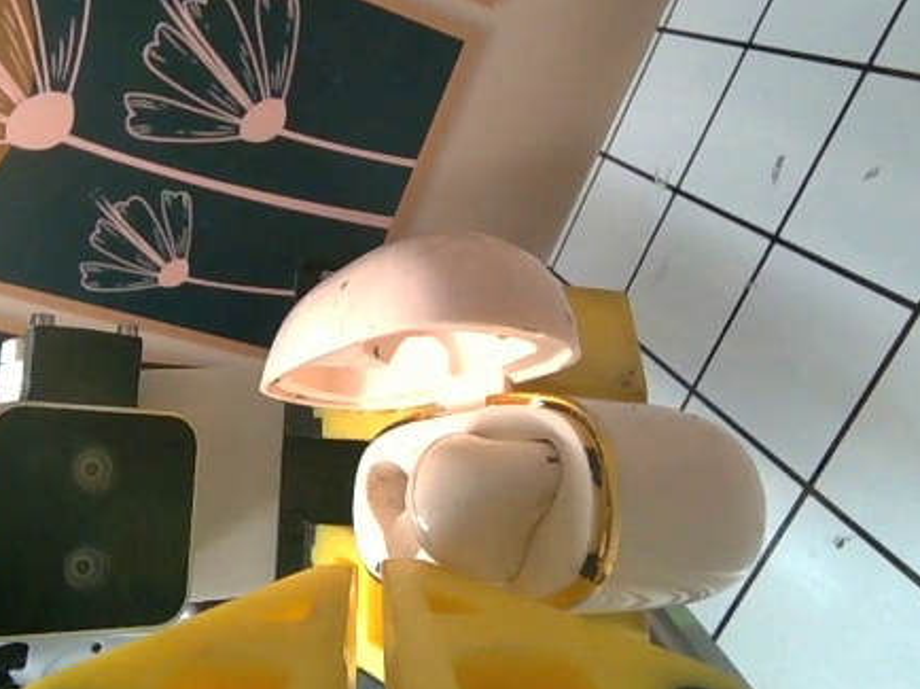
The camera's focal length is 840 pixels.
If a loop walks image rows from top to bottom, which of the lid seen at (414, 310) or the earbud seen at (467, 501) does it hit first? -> The lid.
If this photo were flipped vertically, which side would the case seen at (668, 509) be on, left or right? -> Right.
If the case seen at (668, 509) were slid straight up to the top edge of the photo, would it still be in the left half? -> No.
